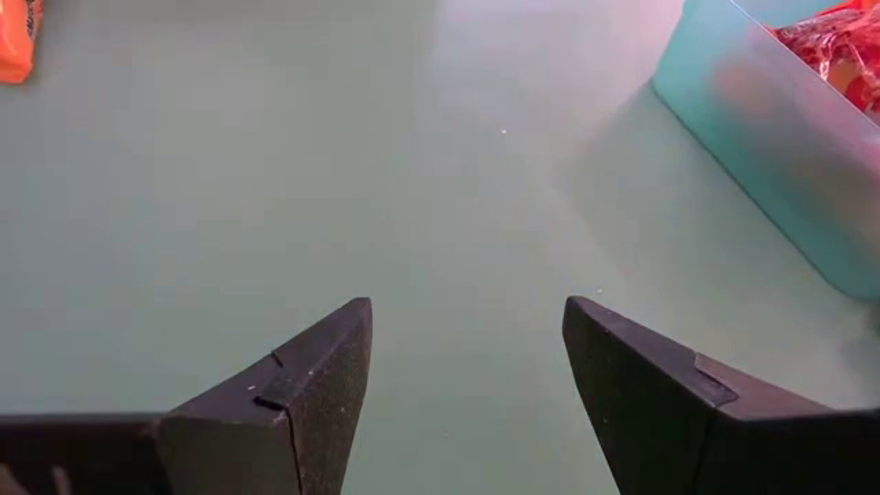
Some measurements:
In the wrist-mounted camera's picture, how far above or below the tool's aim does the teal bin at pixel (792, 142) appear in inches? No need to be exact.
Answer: 1 inch up
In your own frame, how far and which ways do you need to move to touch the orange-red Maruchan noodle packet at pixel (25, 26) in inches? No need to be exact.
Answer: 9 inches left / 3 inches up / 6 inches forward
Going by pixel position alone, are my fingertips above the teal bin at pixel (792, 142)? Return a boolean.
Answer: false
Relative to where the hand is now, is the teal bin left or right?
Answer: right
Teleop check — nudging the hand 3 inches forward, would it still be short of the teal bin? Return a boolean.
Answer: true
